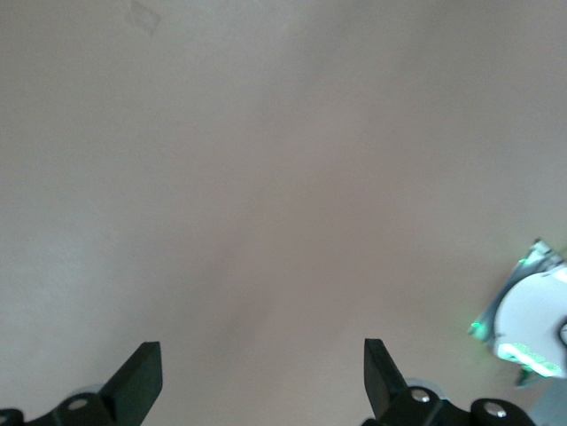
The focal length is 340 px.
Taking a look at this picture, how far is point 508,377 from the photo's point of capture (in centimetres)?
61.5

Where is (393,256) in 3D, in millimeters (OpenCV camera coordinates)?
(152, 55, 484)

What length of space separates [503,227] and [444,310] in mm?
157

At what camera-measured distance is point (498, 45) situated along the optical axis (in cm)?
45.1

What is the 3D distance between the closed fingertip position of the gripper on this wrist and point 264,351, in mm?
322

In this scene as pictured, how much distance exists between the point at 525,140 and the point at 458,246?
18.2 cm

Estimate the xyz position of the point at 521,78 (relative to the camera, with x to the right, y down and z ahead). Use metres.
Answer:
(0.326, -0.192, 0.472)

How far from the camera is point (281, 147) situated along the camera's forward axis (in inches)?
16.02

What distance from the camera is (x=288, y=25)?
1.237 ft

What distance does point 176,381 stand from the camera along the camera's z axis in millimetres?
439

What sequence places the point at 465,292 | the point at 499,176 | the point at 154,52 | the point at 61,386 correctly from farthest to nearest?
the point at 465,292
the point at 499,176
the point at 61,386
the point at 154,52

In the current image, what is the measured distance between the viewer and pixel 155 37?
346 millimetres

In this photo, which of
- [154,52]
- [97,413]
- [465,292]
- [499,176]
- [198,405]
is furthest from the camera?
[465,292]

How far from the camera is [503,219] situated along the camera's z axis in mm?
523

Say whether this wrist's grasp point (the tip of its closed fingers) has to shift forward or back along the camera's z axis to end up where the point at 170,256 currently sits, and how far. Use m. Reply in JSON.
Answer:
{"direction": "forward", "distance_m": 0.237}

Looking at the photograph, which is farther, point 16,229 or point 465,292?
point 465,292

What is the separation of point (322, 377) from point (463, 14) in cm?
52.2

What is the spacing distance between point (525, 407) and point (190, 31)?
0.84 metres

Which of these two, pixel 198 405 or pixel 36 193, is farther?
pixel 198 405

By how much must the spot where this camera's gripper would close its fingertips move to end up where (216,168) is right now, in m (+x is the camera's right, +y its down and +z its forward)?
(-0.069, -0.118, 0.228)

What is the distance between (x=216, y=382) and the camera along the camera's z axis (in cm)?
45.5

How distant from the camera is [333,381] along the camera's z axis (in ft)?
1.66

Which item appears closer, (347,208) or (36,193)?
(36,193)

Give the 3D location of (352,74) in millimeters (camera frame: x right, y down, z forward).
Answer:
(79, -169, 408)

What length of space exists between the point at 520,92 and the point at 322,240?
1.149ft

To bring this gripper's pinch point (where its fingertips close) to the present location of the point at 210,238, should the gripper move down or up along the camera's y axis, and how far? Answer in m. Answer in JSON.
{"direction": "up", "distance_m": 0.037}

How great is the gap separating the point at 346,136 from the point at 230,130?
14.2 centimetres
